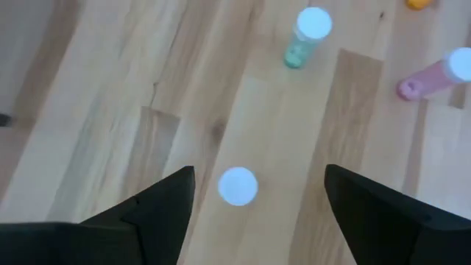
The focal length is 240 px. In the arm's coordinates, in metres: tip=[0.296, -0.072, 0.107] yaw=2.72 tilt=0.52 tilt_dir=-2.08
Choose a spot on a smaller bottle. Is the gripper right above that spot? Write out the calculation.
Smaller bottle: pixel (313, 26)
Spot straight below the gripper: (249, 175)
Error right in the picture ≈ 0.049 m
Error up in the picture ≈ 0.110 m
Picture right, in the arm's axes = (cos(yaw), sin(yaw)) = (cos(2.72), sin(2.72)) = (-0.912, 0.409)
Picture up, in the arm's axes = (-sin(yaw), cos(yaw)) = (-0.409, -0.912)
Move = error right * picture right + error up * picture up = 0.049 * (-0.912, 0.409) + 0.110 * (-0.409, -0.912) = (-0.090, -0.080) m
New position = tip + move = (0.296, -0.072) + (-0.090, -0.080) = (0.206, -0.152) m
Length of the move = sqrt((-0.090)^2 + (-0.080)^2) = 0.120 m
Lined up (within 0.02 m)? 0.120 >= 0.02, so no
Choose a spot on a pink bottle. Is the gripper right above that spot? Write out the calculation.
Pink bottle: pixel (449, 73)
Spot straight below the gripper: (249, 175)
Error right in the picture ≈ 0.155 m
Error up in the picture ≈ 0.076 m
Picture right, in the arm's axes = (cos(yaw), sin(yaw)) = (cos(2.72), sin(2.72)) = (-0.912, 0.409)
Picture up, in the arm's axes = (-sin(yaw), cos(yaw)) = (-0.409, -0.912)
Move = error right * picture right + error up * picture up = 0.155 * (-0.912, 0.409) + 0.076 * (-0.409, -0.912) = (-0.172, -0.006) m
New position = tip + move = (0.296, -0.072) + (-0.172, -0.006) = (0.124, -0.078) m
Length of the move = sqrt((-0.172)^2 + (-0.006)^2) = 0.172 m
Lined up (within 0.02 m)? 0.172 >= 0.02, so no
